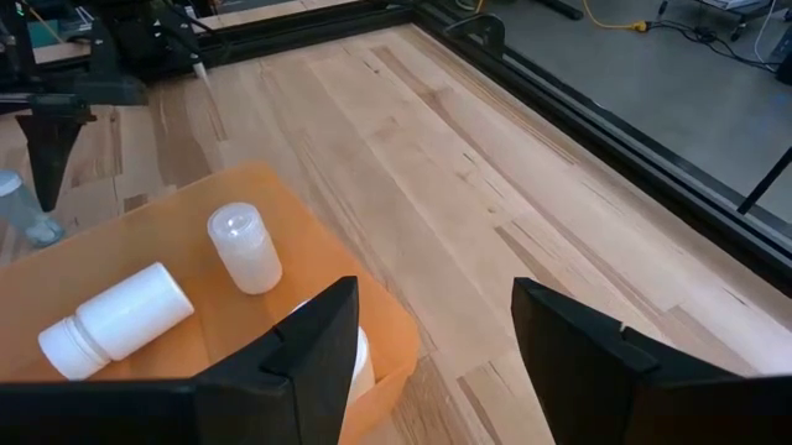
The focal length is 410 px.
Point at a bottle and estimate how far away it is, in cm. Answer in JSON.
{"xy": [240, 236], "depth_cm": 24.0}
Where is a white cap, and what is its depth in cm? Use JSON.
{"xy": [9, 177], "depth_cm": 28.6}
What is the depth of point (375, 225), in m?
0.33
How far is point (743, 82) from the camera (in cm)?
230.7
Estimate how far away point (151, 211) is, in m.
0.25
